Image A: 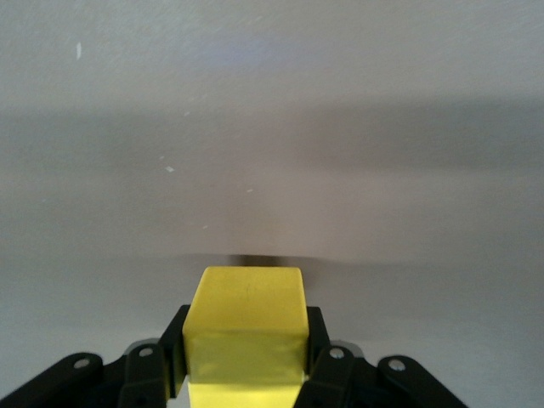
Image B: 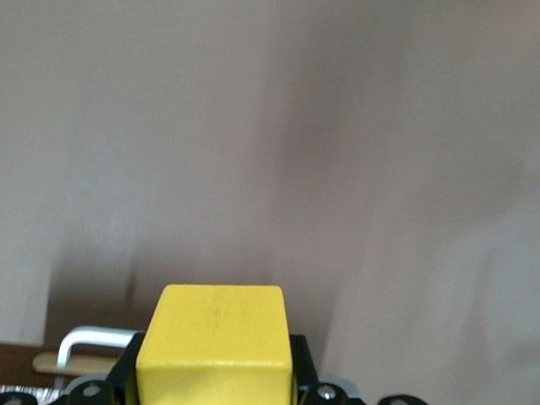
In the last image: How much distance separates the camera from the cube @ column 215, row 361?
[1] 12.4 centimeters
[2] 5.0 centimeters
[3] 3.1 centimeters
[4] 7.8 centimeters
[1] 12.4 centimeters
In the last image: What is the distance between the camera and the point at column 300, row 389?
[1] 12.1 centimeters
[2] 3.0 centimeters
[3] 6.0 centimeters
[1] 12.1 centimeters
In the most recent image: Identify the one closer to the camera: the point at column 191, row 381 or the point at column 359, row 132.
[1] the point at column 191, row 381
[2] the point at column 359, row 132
[1] the point at column 191, row 381
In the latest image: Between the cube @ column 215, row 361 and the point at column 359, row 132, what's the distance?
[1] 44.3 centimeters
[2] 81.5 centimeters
[1] 44.3 centimeters
